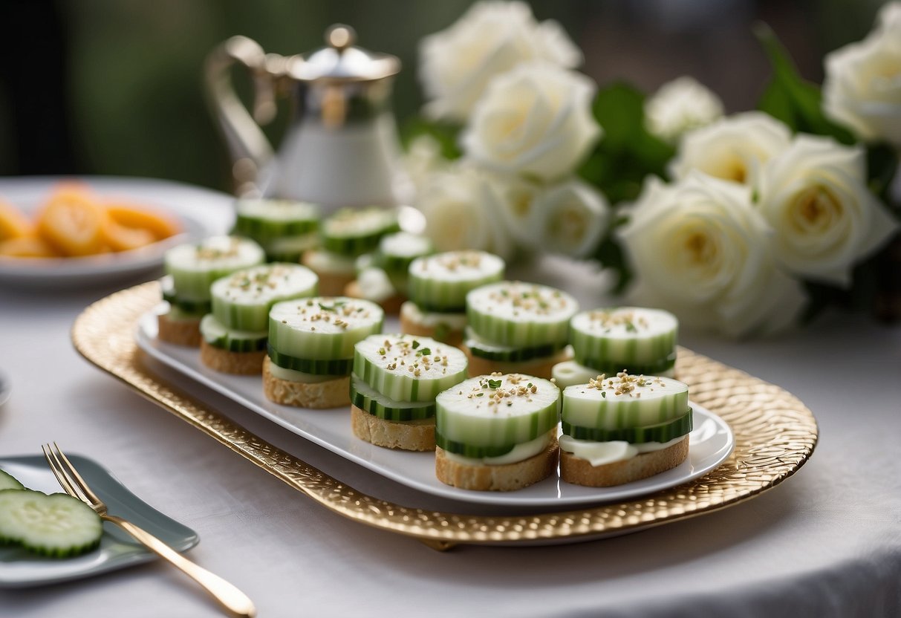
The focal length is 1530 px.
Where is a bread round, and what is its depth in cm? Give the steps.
Position in the image: (622, 468)
Edges: (561, 477), (688, 456)
Size in pixels = sqrt((688 - 561)**2 + (477 - 456)**2) = 129 px
Real size ~ 4.7 cm
Distance = focal length * real size / size in pixels = 1530 * 4.7 / 129 = 55.7 cm
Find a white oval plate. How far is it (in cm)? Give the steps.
Position in the image: (420, 462)
Edges: (140, 345), (722, 462)
Size in pixels = sqrt((722 - 140)**2 + (462 - 345)**2) = 594 px
Real size ~ 22.9 cm
Distance = focal length * real size / size in pixels = 1530 * 22.9 / 594 = 59.0 cm
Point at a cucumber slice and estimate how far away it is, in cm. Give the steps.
Position in the image: (634, 431)
Edges: (564, 433), (691, 428)
Size in pixels = sqrt((691 - 564)**2 + (433 - 428)**2) = 127 px
Real size ~ 4.7 cm
Distance = focal length * real size / size in pixels = 1530 * 4.7 / 127 = 56.6 cm
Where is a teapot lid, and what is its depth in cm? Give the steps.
Position in the image: (342, 59)
Edges: (288, 60), (399, 60)
Size in pixels = 399 - 288 = 111 px
Real size ~ 6.1 cm
Distance = focal length * real size / size in pixels = 1530 * 6.1 / 111 = 84.1 cm
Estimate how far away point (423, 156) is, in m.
0.91
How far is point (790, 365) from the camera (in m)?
0.73
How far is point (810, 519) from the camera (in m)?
0.57
